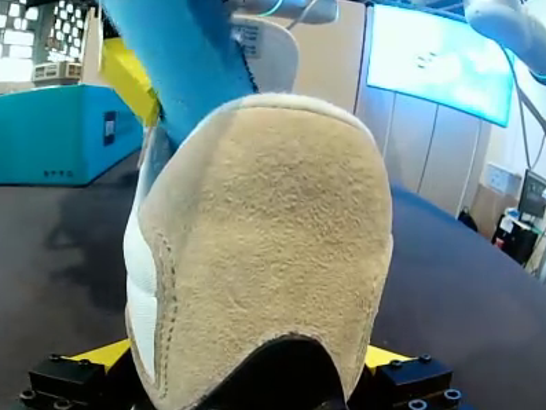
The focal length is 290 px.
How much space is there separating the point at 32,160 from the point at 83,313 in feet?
1.011

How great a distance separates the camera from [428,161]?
2.344 metres

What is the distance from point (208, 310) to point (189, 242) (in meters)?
0.015

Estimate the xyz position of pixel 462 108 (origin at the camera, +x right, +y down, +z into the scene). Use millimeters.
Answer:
(1284, -674, 1578)

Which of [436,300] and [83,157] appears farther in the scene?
[83,157]

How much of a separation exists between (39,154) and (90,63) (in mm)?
2525

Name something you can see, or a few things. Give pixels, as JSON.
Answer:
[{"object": "blue underside", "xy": [157, 6]}]

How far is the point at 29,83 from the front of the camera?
295.5 centimetres

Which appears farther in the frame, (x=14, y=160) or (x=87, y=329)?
(x=14, y=160)

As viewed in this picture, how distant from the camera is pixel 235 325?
5.8cm

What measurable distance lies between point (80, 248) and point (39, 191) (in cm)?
19.2

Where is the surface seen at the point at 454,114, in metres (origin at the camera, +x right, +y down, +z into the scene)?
(1.656, -0.845, 2.181)

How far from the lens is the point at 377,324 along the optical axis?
17.9cm

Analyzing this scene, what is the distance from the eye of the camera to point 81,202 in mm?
287

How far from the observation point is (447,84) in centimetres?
158.2

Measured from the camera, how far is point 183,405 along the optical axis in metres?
0.055

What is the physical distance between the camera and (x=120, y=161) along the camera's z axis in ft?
1.608

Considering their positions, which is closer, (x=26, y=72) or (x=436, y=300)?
(x=436, y=300)
